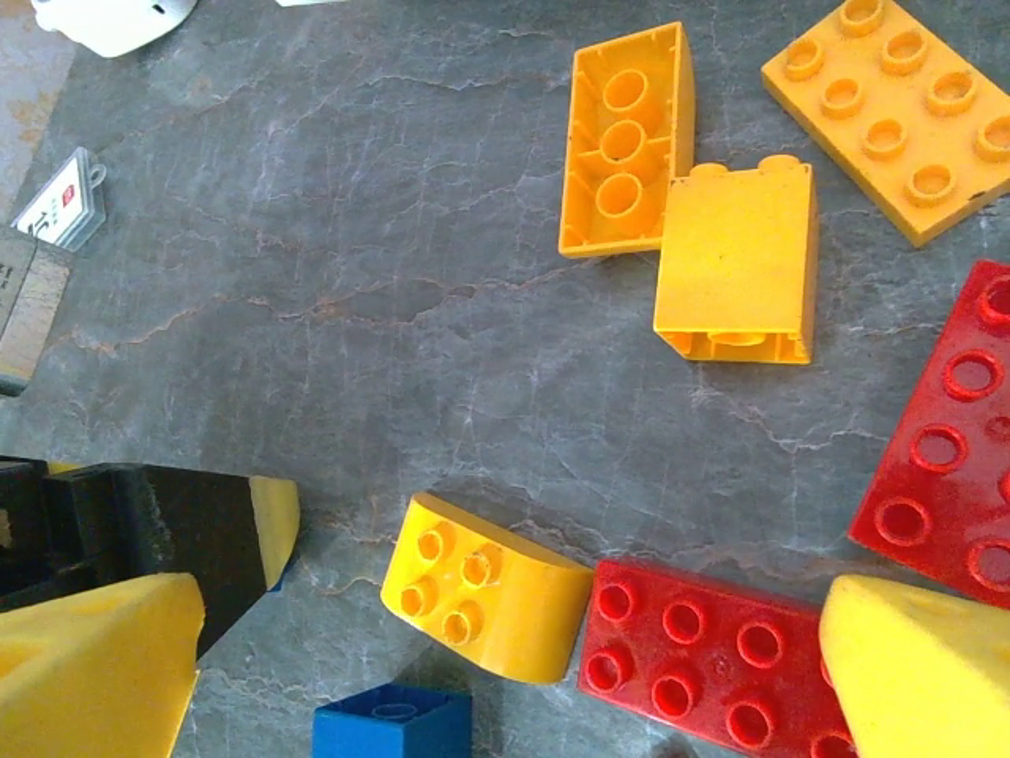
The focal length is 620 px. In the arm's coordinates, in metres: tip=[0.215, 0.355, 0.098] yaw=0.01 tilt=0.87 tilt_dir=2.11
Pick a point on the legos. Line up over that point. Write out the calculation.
Legos: at (734, 261)
Where the gripper would land: (645, 582)
Gap right in the image ≈ 0.030 m
Gap up in the image ≈ 0.069 m
Image right, in the arm's axes = (cos(yaw), sin(yaw)) = (cos(0.01), sin(0.01)) = (1.000, 0.010)
Image up, in the arm's axes = (-sin(yaw), cos(yaw)) = (-0.010, 1.000)
Move = gap right · image right + gap up · image up = 0.030 · (1.000, 0.010) + 0.069 · (-0.010, 1.000) = (0.029, 0.069) m
Goal = tip + move = (0.215, 0.355) + (0.029, 0.069) = (0.244, 0.424) m
Length of the move = √(0.029² + 0.069²) = 0.075 m
Lined up to begin with (within 0.02 m)? 0.075 ≥ 0.02, so no
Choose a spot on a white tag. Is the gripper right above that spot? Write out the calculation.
White tag: at (60, 198)
Where the gripper would land: (645, 582)
Gap right in the image ≈ -0.341 m
Gap up in the image ≈ 0.204 m
Image right, in the arm's axes = (cos(yaw), sin(yaw)) = (cos(0.01), sin(0.01)) = (1.000, 0.010)
Image up, in the arm's axes = (-sin(yaw), cos(yaw)) = (-0.010, 1.000)
Move = gap right · image right + gap up · image up = -0.341 · (1.000, 0.010) + 0.204 · (-0.010, 1.000) = (-0.343, 0.201) m
Goal = tip + move = (0.215, 0.355) + (-0.343, 0.201) = (-0.128, 0.556) m
Length of the move = √((-0.343)² + 0.201²) = 0.398 m
Lined up (within 0.02 m)? 0.398 ≥ 0.02, so no
